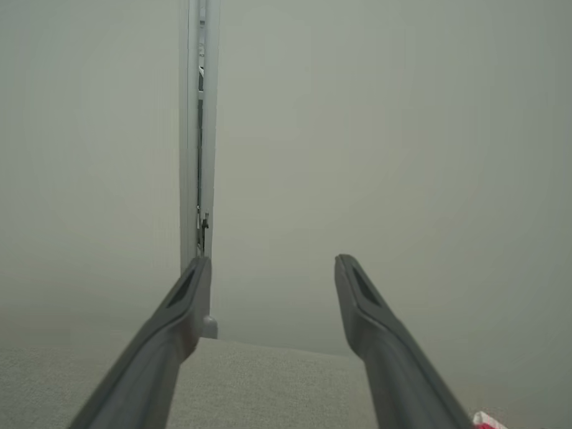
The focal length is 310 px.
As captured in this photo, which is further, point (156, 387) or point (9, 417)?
point (9, 417)

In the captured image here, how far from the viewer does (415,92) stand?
610 mm

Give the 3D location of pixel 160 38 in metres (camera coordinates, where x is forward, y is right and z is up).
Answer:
(0.620, -0.253, 0.353)

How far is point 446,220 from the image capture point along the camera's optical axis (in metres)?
0.647

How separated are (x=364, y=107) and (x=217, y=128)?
0.300 meters

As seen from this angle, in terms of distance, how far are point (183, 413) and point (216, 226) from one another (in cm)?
44.2

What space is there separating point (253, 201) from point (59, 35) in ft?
1.761

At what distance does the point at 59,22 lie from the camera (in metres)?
0.625

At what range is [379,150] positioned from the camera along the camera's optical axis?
635 mm

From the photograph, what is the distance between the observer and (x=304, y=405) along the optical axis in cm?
33.3

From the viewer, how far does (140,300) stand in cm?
72.8

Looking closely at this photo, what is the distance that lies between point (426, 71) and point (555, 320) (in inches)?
23.29

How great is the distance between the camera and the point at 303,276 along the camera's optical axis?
69.7cm

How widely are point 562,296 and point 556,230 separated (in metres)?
0.148

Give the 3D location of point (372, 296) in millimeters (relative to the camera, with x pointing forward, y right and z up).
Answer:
(88, 25, -24)

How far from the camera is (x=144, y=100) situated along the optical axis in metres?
0.643

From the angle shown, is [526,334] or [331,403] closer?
[331,403]

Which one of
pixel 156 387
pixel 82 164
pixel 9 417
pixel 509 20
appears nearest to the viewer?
pixel 156 387

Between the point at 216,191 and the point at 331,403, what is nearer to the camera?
the point at 331,403

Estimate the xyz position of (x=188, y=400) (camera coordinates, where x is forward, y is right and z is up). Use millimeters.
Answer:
(314, -107, -203)

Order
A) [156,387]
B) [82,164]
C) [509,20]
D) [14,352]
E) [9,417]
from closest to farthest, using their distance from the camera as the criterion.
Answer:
[156,387]
[9,417]
[14,352]
[509,20]
[82,164]

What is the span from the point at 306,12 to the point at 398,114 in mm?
258

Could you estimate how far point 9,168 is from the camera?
0.689 metres
